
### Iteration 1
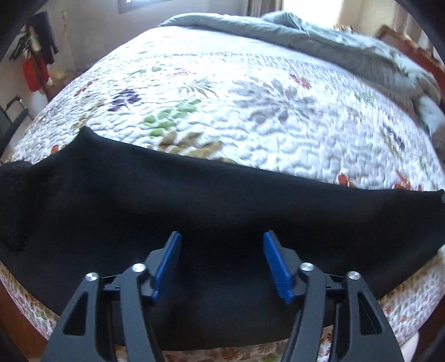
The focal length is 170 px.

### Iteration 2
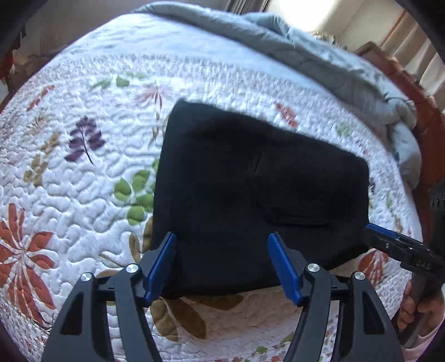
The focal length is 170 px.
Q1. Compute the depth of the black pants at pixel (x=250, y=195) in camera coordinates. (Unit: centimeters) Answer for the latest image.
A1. About 16.1 centimetres

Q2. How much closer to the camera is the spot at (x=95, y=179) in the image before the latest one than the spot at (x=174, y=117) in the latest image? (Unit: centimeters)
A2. 4.7 centimetres

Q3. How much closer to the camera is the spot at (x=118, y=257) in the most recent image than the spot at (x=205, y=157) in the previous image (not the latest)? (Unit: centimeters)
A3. 4.4 centimetres

